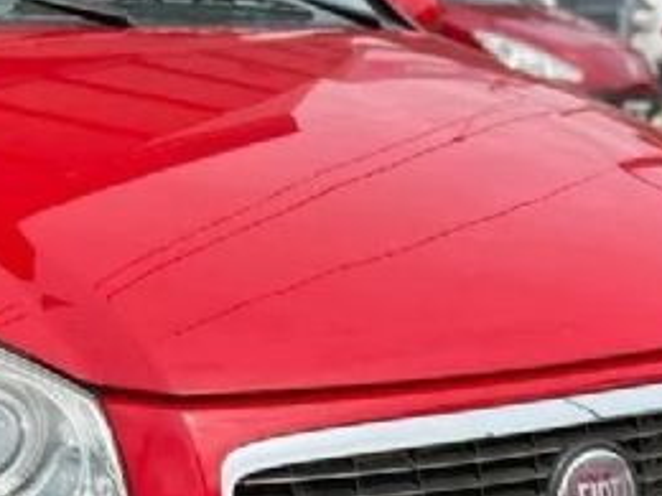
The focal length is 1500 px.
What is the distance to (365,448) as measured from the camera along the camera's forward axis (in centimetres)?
152

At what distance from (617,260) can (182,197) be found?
21.1 inches

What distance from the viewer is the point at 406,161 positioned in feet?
6.69

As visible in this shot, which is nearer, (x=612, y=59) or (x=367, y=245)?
(x=367, y=245)

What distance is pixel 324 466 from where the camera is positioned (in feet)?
4.95

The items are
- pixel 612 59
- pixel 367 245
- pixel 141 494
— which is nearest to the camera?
pixel 141 494

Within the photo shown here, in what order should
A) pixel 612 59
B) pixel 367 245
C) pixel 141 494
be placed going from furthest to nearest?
pixel 612 59 > pixel 367 245 > pixel 141 494

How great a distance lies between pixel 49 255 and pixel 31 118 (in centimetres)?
41

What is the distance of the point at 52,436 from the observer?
4.85 feet

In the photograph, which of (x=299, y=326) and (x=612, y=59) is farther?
(x=612, y=59)

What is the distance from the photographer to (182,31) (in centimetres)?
260

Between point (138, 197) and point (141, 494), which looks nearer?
point (141, 494)

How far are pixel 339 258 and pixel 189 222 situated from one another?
0.18 meters

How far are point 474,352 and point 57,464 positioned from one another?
0.46 metres

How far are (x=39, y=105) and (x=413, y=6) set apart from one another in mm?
1757

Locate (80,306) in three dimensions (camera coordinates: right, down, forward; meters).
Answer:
(-0.26, 0.06, 1.55)

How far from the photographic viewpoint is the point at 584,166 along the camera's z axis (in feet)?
7.08

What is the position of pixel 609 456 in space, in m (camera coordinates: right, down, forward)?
(0.30, 0.23, 1.67)

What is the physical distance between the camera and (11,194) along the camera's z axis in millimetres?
1717

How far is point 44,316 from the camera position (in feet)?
5.01

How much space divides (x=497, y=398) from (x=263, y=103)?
746 mm

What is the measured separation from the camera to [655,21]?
1373 centimetres

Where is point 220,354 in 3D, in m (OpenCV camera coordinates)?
(-0.11, 0.11, 1.51)
